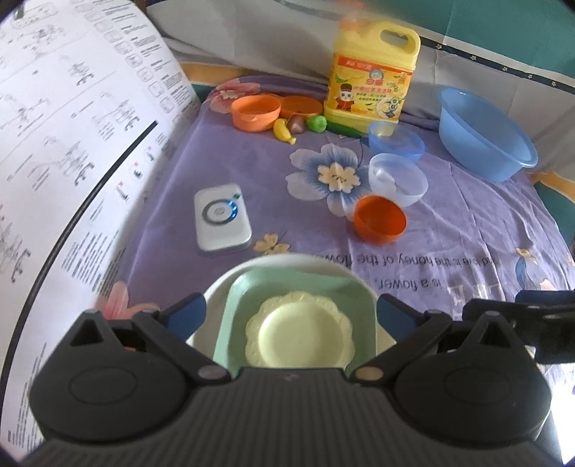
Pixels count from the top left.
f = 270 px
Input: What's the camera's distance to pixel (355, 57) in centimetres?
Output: 37
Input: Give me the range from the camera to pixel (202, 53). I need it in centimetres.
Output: 48
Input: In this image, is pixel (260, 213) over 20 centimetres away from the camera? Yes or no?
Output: yes
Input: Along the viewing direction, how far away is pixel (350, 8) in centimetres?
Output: 43
